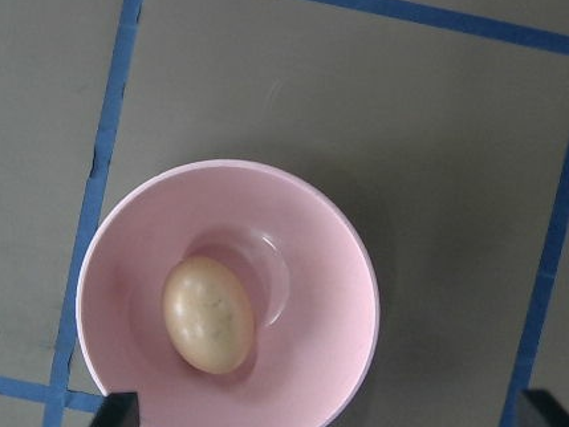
Quick one: depth of pixel (x=397, y=415)? Round it. Tell me briefly.
Answer: 33 cm or so.
Quick one: depth of pixel (x=20, y=306)? Round it. Tell me briefly.
Answer: 33 cm or so.
Quick one: depth of pixel (x=273, y=3)? Round it. Tell me briefly.
Answer: 31 cm or so.
Quick one: depth of pixel (x=126, y=381)? Round it. Tell me briefly.
Answer: 29 cm or so.
Quick one: depth of pixel (x=431, y=44)? Round it. Tell me briefly.
Answer: 31 cm or so.
